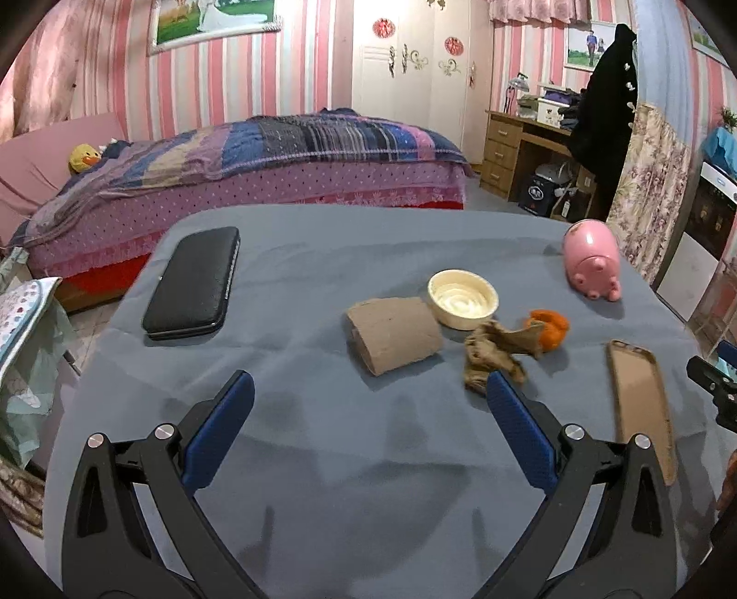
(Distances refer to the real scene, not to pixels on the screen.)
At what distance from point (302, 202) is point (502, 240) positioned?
2.733ft

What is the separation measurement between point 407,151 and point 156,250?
39.02 inches

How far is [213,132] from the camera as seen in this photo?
1405 millimetres

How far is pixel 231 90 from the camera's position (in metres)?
1.98

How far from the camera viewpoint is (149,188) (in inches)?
28.48

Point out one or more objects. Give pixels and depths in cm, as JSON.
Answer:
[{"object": "orange peel", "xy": [550, 326], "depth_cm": 19.0}, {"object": "crumpled brown paper", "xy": [491, 357], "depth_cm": 16.7}, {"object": "grey table", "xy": [322, 258], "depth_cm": 28.1}]

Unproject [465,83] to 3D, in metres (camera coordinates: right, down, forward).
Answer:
(0.987, -2.123, 2.189)

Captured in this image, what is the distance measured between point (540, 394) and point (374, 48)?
2.67 metres

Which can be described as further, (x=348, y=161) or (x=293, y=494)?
(x=348, y=161)

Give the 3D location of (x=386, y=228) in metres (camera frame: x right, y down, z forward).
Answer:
(0.021, -0.076, 0.330)

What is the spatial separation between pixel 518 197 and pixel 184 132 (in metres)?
3.14

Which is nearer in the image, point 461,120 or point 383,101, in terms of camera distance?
point 383,101

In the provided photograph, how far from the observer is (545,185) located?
1.78 metres

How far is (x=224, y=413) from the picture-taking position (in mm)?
78

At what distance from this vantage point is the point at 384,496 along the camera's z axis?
0.12 m

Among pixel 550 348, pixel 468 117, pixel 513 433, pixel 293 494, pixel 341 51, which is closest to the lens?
pixel 513 433

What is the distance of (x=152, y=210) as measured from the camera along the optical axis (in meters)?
0.77

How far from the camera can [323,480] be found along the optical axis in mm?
126
